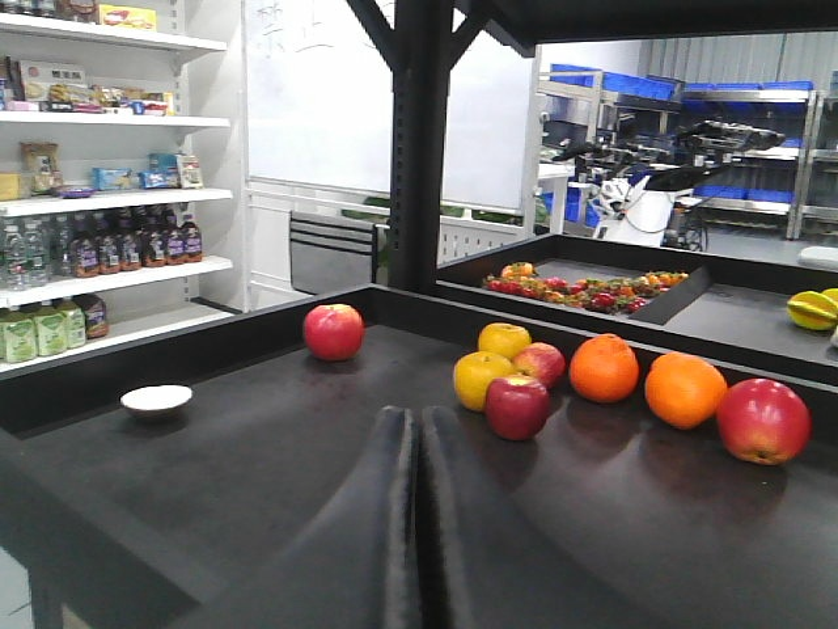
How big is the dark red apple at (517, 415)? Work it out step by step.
Actual span ≈ 7.7 cm
Edges: (517, 375), (517, 439)
Apparent span = 439 − 375 = 64 px
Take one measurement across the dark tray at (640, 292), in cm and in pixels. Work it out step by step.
Actual span ≈ 68.9 cm
Edges: (463, 260), (790, 320)
Apparent span = √((790 − 463)² + (320 − 260)²) = 332 px
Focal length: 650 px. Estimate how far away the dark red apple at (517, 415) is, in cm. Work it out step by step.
Depth = focal length × actual span / apparent span = 650 × 7.7 / 64 = 78.2 cm
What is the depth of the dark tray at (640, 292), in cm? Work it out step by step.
Depth = focal length × actual span / apparent span = 650 × 68.9 / 332 = 134.9 cm
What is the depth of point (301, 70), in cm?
224.2
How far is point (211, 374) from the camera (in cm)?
93.5
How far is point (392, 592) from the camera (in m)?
0.064
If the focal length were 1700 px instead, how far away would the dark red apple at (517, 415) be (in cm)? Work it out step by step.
Depth = focal length × actual span / apparent span = 1700 × 7.7 / 64 = 204.5 cm
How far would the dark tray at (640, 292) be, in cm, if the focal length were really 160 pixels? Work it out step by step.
Depth = focal length × actual span / apparent span = 160 × 68.9 / 332 = 33.2 cm
